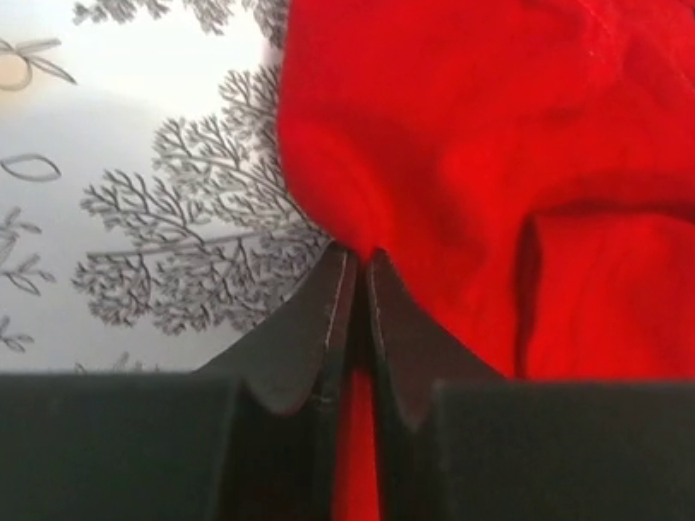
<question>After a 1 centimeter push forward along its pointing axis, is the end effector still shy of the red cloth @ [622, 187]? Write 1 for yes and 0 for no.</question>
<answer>1</answer>
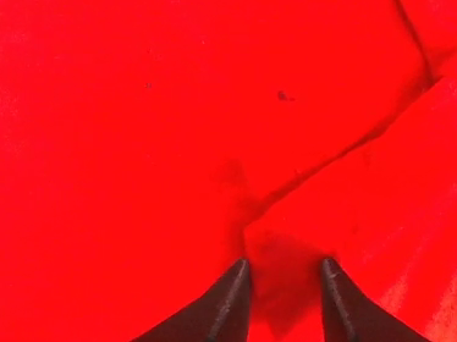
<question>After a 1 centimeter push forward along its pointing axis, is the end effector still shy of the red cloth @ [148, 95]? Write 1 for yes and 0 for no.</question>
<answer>1</answer>
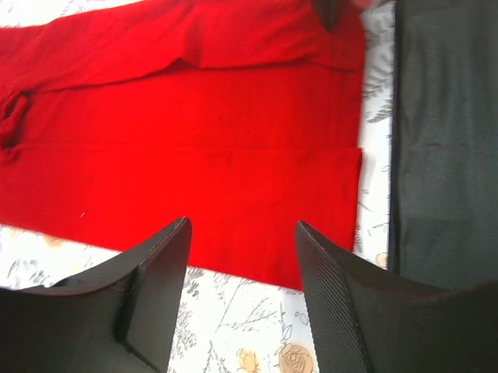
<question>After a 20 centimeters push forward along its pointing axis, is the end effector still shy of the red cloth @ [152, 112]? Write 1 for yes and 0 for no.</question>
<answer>0</answer>
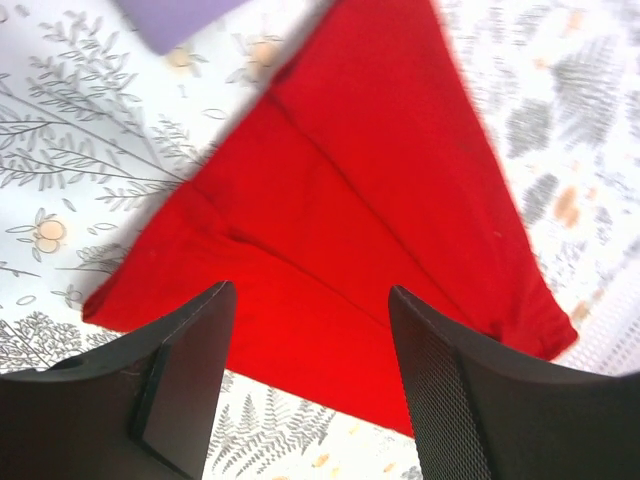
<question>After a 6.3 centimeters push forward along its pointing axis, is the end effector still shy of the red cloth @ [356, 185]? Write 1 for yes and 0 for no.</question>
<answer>1</answer>
